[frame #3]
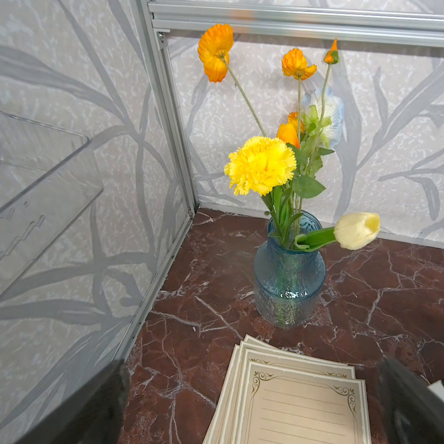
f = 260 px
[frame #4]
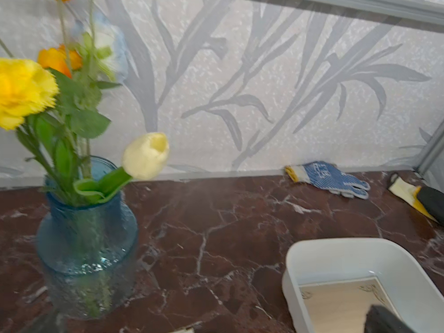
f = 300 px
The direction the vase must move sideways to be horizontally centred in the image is right.
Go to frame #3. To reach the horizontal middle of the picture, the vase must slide left.
